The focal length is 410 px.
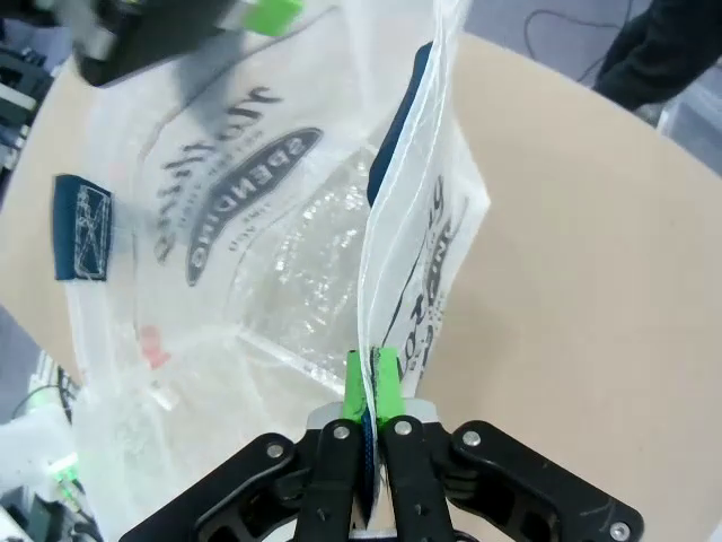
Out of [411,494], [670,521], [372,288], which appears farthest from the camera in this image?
[670,521]

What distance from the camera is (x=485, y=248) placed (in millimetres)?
301

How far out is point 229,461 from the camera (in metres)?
0.089

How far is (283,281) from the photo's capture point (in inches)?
13.56

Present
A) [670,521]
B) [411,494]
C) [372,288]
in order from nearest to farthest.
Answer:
[411,494], [372,288], [670,521]

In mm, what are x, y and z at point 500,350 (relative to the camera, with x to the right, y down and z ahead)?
(101, 54, 296)

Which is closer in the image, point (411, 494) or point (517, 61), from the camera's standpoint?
point (411, 494)

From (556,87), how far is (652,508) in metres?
0.384

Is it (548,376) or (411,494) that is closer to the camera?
(411,494)

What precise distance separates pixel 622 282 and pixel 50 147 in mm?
751

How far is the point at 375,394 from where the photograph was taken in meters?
0.116

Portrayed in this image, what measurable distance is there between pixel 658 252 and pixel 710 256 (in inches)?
2.29

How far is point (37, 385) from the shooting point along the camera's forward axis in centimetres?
61.8

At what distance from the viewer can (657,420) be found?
0.273 metres

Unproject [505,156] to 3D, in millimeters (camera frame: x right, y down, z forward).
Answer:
(109, -96, 299)

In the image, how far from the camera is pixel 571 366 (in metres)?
0.286

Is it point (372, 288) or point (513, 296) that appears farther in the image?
point (513, 296)

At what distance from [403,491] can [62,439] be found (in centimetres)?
78.4

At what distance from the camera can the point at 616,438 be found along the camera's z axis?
0.277 meters

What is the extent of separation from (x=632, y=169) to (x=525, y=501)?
30.7 cm

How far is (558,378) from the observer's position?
0.287 m

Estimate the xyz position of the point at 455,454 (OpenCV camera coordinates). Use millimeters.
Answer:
(21, 42, 90)

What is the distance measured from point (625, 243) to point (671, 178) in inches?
3.00
